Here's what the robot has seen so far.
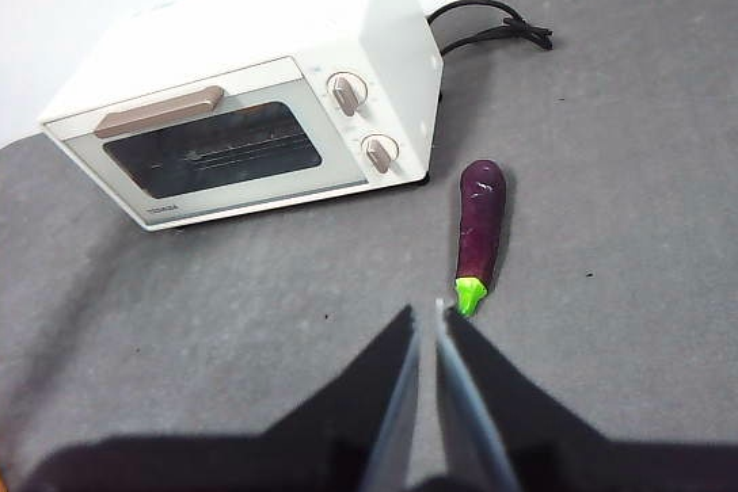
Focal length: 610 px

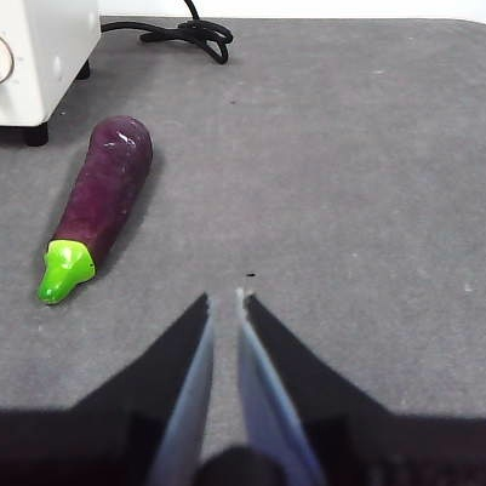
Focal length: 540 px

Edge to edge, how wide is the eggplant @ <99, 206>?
about 0.034 m

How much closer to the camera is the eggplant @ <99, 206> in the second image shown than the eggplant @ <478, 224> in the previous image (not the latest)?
0.233 m

